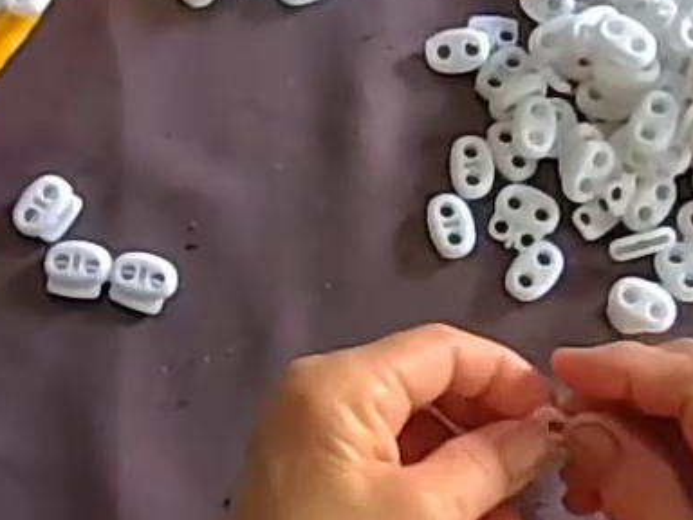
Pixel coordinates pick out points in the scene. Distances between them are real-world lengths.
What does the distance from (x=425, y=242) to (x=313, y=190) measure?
4.3cm

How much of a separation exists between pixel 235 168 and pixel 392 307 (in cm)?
7.4

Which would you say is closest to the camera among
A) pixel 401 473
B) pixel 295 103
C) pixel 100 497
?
pixel 401 473

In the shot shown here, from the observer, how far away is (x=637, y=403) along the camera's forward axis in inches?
11.48

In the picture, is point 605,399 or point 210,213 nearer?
point 605,399

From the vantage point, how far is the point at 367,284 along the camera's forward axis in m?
0.383

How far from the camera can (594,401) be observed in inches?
11.77

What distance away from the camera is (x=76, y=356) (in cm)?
37.5

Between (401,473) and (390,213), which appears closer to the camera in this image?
(401,473)

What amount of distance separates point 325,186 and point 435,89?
0.176 ft

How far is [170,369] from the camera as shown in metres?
0.374

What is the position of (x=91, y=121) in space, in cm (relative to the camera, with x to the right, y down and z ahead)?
(-9.0, -4.9, 39.9)

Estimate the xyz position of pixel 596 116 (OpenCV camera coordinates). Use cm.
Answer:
(8.9, -5.1, 39.4)

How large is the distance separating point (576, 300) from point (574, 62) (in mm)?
85

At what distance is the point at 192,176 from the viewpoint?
0.393m

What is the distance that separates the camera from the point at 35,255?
0.386m

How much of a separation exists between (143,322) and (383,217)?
0.294 feet

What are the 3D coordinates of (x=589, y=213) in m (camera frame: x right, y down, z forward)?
(0.084, -0.016, 0.384)

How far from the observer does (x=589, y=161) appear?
0.379 m

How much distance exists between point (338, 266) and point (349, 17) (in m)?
0.093

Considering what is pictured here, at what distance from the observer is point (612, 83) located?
382 mm

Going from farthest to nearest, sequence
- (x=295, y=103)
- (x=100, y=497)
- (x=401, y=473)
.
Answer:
(x=295, y=103) > (x=100, y=497) > (x=401, y=473)
